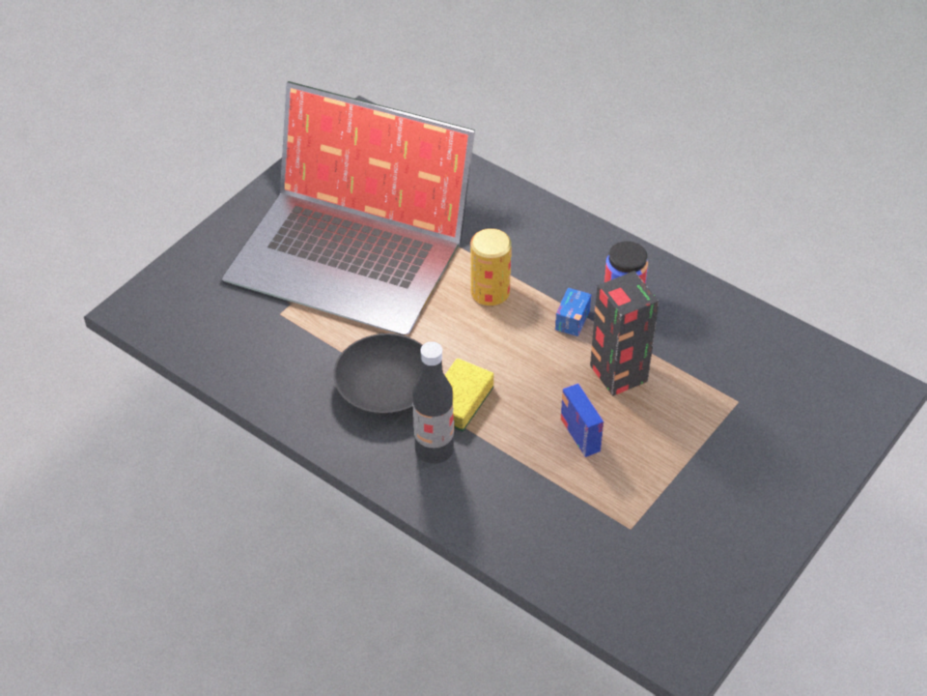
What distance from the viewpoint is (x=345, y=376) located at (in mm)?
2426

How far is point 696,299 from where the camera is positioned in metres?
2.557

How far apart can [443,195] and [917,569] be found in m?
1.261

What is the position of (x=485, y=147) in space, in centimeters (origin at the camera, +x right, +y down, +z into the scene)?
(5.5, -51.0, 388.2)

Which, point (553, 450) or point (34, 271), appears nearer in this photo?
point (553, 450)

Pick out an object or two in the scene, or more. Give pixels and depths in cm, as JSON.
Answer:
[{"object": "can", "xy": [491, 267], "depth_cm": 247.3}, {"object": "box", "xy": [623, 333], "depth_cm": 230.9}]

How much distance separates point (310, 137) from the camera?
263.5cm

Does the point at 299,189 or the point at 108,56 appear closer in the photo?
the point at 299,189

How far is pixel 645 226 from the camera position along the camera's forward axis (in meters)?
3.693

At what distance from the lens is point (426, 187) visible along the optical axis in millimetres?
2598

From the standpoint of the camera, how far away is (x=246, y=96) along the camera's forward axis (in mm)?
4017

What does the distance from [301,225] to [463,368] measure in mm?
446

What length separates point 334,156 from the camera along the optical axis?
8.644 feet

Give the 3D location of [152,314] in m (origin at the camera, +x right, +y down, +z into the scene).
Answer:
(-0.518, -0.055, 2.538)

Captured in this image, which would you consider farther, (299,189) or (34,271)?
(34,271)

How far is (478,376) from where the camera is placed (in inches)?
94.55

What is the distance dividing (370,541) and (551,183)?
113.8 cm

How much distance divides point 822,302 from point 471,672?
4.117ft
